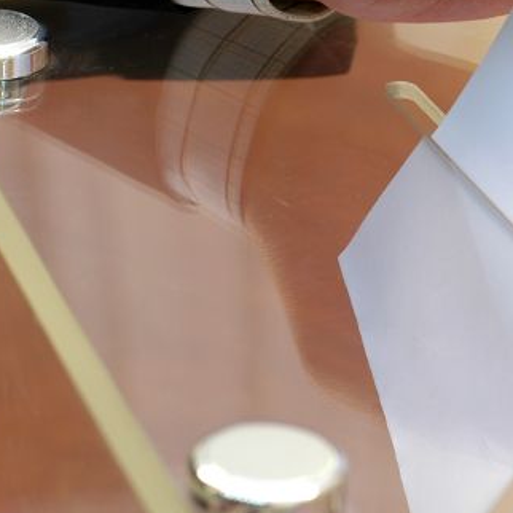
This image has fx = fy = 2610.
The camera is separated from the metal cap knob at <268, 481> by 641mm.
